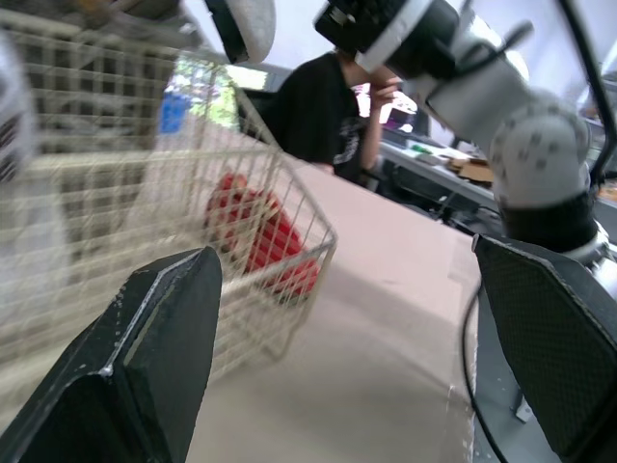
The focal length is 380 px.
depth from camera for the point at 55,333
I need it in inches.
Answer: 9.2
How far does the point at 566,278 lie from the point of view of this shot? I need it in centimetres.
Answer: 6.8
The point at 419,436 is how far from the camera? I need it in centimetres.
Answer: 26.2
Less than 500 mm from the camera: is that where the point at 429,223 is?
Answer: nope
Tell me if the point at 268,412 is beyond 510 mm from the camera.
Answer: nope
